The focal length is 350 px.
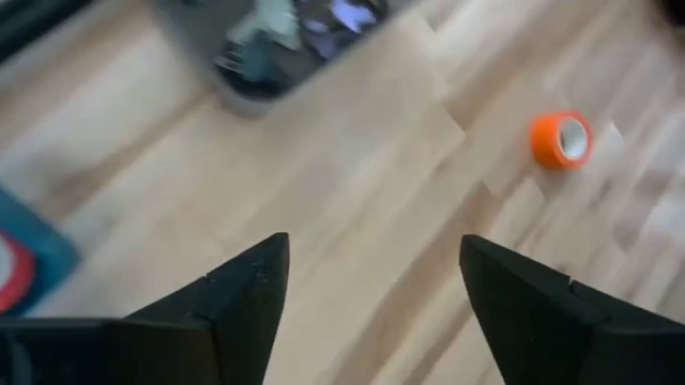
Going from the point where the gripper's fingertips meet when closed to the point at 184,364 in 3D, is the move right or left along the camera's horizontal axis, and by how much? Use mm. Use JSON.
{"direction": "left", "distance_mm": 33}

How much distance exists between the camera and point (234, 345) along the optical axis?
0.067m

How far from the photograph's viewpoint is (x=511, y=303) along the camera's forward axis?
81 mm

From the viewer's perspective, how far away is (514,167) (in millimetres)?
369

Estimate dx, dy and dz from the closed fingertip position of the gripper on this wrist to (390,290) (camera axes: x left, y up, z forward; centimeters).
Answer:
(-3.1, -6.7, 20.6)

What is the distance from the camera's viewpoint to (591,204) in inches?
16.06

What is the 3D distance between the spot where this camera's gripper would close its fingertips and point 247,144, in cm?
19.7

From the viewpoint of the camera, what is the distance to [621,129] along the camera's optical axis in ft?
1.414

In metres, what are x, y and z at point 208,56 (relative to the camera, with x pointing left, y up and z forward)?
(0.106, 0.107, 0.266)

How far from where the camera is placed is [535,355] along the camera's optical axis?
7.3cm

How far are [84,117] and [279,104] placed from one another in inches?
5.43

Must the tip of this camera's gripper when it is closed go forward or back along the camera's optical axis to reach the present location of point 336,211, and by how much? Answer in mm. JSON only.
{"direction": "forward", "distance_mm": 190}

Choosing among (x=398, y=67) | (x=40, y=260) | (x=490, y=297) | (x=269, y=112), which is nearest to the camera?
(x=490, y=297)

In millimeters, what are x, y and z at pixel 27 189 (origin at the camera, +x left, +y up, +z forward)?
(210, 4, 227)

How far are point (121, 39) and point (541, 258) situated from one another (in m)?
0.439

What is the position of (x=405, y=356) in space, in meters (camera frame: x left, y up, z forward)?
(-0.055, -0.149, 0.319)

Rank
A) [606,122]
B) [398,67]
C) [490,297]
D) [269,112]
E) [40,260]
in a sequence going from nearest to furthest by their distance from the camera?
[490,297], [40,260], [269,112], [398,67], [606,122]

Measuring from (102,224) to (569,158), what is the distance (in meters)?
0.429

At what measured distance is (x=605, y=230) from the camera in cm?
41.6

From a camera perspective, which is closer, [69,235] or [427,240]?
[69,235]

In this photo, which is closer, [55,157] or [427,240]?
[55,157]

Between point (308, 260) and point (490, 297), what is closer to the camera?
point (490, 297)

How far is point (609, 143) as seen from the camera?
0.422 meters

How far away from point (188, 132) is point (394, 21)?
210 mm

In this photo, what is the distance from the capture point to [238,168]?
0.273 meters

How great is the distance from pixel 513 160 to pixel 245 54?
11.33 inches

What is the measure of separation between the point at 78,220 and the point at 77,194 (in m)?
0.018
